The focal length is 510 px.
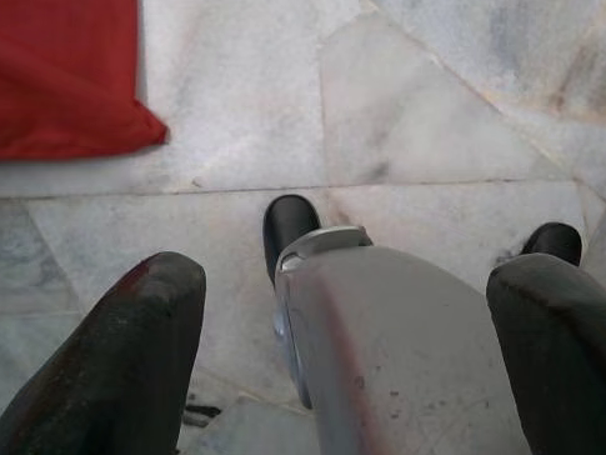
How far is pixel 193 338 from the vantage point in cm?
9.5

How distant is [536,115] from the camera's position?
0.61 metres

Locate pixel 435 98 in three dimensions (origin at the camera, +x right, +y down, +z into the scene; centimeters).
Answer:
(15.7, -15.3, 60.6)

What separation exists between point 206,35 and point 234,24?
3.4 centimetres

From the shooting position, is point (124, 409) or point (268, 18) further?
point (268, 18)

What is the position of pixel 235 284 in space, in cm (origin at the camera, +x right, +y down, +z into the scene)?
(-8.2, 7.0, 61.6)

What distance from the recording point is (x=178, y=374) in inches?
3.30

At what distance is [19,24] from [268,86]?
254mm

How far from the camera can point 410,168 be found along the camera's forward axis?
0.61 metres

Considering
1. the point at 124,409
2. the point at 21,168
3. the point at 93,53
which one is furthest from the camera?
the point at 21,168

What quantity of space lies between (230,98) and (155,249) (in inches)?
7.87

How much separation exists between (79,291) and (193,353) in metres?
0.58

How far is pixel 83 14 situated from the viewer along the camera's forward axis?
511mm

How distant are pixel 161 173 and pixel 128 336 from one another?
558mm

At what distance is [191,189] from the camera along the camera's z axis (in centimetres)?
60.4

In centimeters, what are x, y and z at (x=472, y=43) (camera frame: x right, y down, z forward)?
(20.0, -21.7, 60.1)

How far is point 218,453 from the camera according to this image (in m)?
0.64

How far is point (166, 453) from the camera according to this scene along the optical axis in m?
0.08

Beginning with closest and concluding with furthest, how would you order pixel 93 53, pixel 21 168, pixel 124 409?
pixel 124 409, pixel 93 53, pixel 21 168

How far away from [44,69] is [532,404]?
487mm

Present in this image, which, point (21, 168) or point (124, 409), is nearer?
point (124, 409)

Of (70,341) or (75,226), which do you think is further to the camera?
(75,226)

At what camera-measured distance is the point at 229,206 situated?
60.8 centimetres
